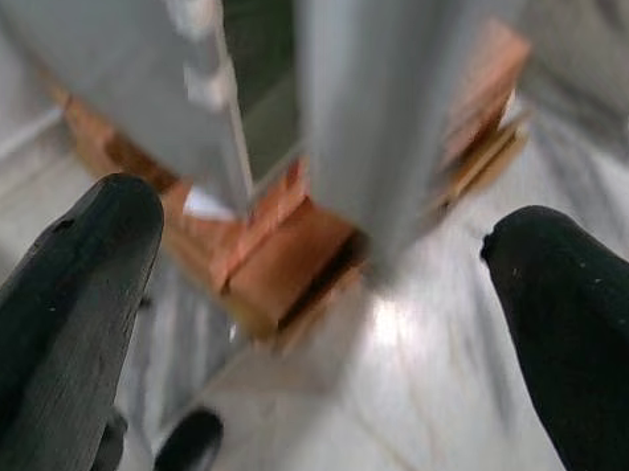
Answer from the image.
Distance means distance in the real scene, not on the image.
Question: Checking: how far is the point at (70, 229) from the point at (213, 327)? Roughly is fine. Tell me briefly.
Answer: It's about 765 millimeters.

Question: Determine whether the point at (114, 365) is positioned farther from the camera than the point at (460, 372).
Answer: No

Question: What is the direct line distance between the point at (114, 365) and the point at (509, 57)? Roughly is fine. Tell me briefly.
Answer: That's roughly 819 millimeters.

